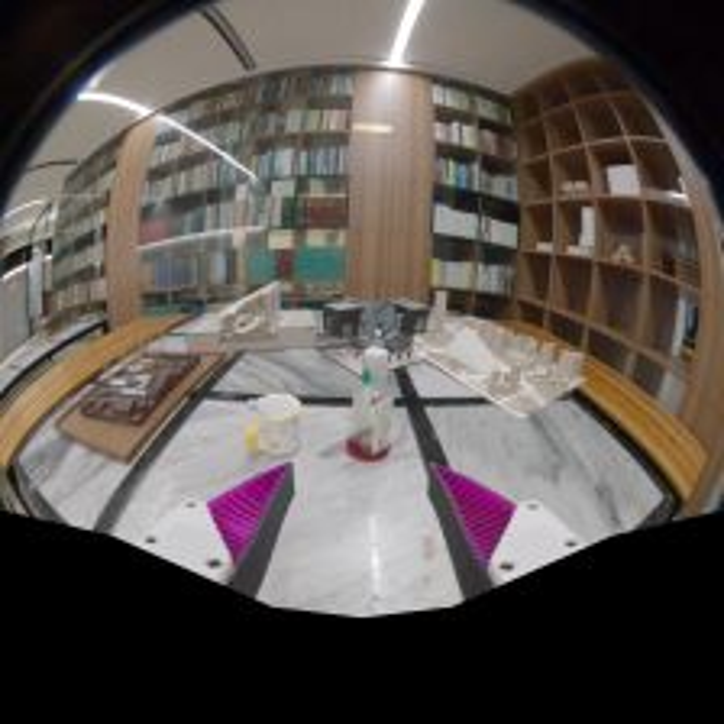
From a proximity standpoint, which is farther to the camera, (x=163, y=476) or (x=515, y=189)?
(x=515, y=189)

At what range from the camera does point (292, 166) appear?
2.011m

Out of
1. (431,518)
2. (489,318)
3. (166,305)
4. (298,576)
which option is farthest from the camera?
(489,318)

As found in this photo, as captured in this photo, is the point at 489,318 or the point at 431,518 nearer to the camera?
the point at 431,518

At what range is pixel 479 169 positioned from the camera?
2.057 metres

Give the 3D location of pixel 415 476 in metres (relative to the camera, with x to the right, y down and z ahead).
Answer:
(0.095, 0.210, 0.477)

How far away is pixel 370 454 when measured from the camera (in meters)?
0.526

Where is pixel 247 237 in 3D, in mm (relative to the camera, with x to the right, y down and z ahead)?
(-1043, -1116, 2233)

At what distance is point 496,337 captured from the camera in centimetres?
112.8

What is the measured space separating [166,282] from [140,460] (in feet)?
8.660

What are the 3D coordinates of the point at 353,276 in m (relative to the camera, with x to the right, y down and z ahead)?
(-0.077, -0.745, 2.415)

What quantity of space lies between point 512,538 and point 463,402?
2.316 ft

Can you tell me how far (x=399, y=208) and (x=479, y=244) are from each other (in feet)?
2.792

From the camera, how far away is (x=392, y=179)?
6.897 feet

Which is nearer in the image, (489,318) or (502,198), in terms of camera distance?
(502,198)

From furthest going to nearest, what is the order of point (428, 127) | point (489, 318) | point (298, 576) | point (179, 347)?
1. point (489, 318)
2. point (428, 127)
3. point (179, 347)
4. point (298, 576)

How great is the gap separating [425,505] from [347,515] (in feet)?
0.416

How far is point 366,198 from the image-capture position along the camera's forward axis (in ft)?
7.116

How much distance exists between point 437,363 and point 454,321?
823mm

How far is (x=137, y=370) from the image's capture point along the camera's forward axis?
698mm

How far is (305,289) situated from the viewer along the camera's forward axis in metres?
2.506

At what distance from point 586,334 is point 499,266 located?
1199 mm

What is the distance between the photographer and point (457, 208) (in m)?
2.480
